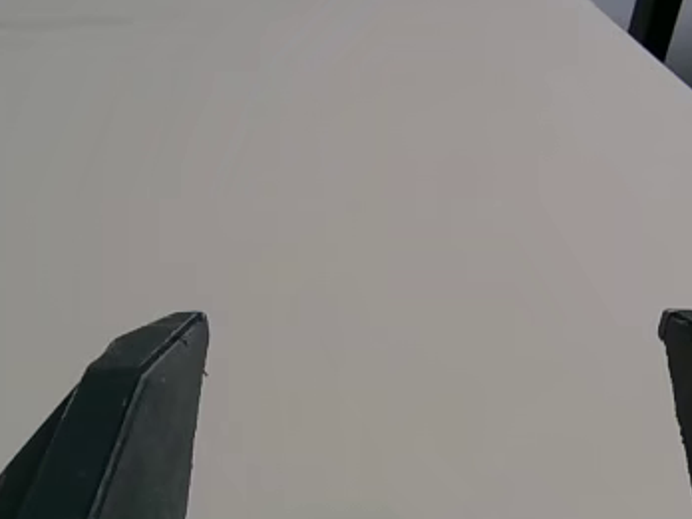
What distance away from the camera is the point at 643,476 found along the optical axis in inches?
8.65

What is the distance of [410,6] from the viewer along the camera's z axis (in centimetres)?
48.5

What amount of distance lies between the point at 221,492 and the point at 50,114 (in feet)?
0.741

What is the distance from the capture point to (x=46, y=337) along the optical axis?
0.845 feet

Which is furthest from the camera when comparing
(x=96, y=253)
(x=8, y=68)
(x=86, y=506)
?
(x=8, y=68)

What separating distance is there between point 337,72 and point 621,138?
0.145m

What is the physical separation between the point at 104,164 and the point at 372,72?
0.488 feet

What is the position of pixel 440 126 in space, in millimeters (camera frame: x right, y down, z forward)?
(44, -62, 371)

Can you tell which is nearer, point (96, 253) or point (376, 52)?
point (96, 253)

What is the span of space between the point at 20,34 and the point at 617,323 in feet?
1.143

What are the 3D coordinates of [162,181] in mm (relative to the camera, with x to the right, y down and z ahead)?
(-75, -31, 329)

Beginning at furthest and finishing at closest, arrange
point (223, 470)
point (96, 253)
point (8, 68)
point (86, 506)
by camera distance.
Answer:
1. point (8, 68)
2. point (96, 253)
3. point (223, 470)
4. point (86, 506)

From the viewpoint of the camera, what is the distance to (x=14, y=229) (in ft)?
0.992

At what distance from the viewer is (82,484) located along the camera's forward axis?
3.35 inches

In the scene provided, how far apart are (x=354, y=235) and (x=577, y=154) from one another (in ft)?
0.389

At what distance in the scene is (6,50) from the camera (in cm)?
42.3

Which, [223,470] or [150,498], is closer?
[150,498]

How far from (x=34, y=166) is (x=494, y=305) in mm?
198

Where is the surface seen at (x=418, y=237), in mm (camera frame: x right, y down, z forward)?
(28, -8, 304)

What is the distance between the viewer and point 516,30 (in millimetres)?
461

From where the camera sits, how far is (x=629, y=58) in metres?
0.436

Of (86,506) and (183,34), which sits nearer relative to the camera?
(86,506)

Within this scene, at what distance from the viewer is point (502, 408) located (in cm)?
23.8
